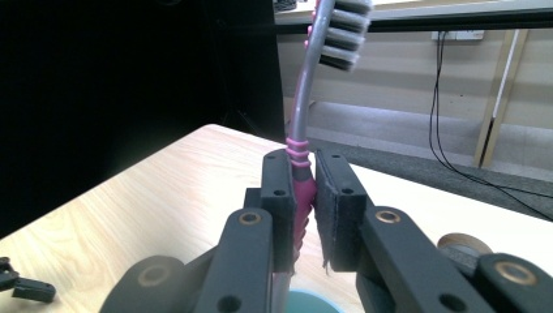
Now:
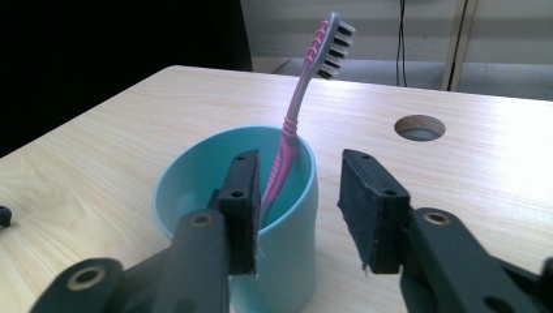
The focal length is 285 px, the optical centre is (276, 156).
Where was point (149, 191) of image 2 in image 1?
hidden
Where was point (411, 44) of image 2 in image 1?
[446, 101]
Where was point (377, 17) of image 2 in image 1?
[412, 72]
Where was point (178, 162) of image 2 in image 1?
out of view
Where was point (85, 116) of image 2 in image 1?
[126, 174]
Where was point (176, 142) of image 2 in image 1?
[212, 226]
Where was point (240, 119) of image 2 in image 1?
hidden
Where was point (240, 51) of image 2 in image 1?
[273, 93]
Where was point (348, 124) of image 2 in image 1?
hidden
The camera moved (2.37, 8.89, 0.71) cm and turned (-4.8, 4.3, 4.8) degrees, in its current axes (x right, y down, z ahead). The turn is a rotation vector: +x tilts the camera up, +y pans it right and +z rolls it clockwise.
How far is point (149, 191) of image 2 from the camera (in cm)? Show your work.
In image 1: hidden, so can't triangulate
Depth by eye ≈ 31.2 cm
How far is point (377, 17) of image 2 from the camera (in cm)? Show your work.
In image 1: (412, 72)
Lens distortion: small
Corrected for the turn = (412, 72) rotated by (4.8, -4.3, -4.8) degrees = (382, 38)
Disparity in y = 38 - 17 = 21 px
Pixels from centre = 38 - 156 = -118 px
Depth = (focal length × move down - pixels from centre × move ahead) / disparity = (285 × 8.89 - (-118) × 0.71) / 21 = (2533.65 - (-83.78)) / 21 = 2617.43 / 21 = 124.6 cm
